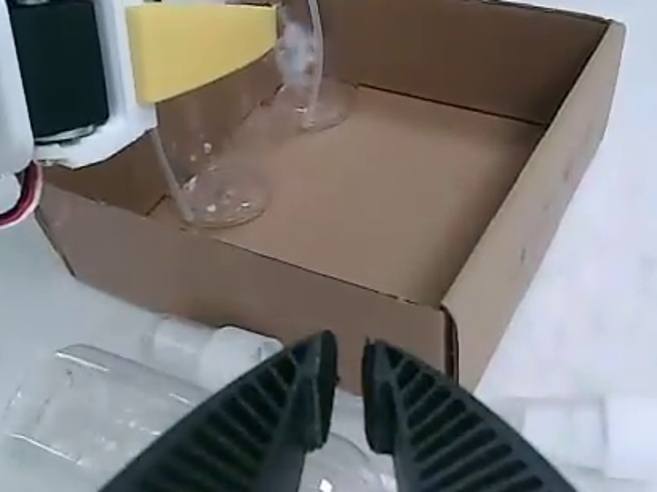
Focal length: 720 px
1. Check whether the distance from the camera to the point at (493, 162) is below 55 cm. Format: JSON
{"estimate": true}
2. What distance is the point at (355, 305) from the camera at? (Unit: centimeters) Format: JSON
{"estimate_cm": 18.9}
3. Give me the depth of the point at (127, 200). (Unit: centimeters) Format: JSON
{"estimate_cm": 29.1}
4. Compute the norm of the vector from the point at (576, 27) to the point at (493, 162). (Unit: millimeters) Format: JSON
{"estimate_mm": 62}
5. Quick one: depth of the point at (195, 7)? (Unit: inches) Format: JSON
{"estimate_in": 8.2}
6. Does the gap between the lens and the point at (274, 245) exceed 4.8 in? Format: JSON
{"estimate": true}
